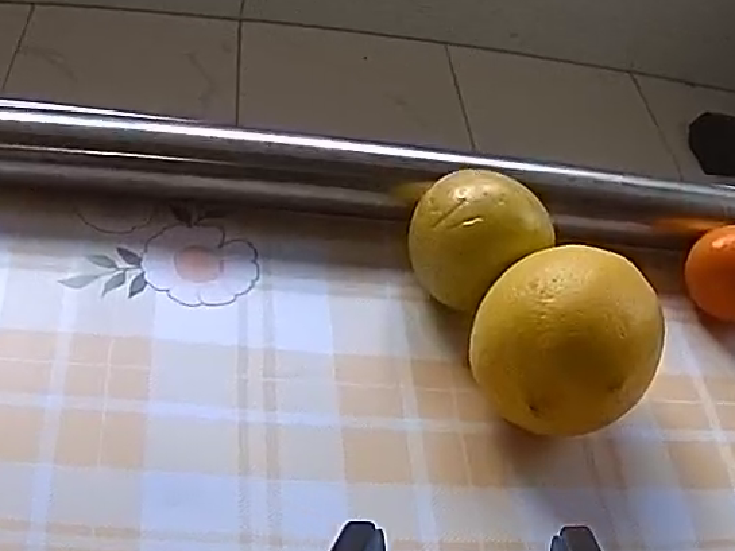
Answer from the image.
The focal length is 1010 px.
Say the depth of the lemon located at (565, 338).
278 mm.
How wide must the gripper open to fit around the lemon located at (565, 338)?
57 mm.
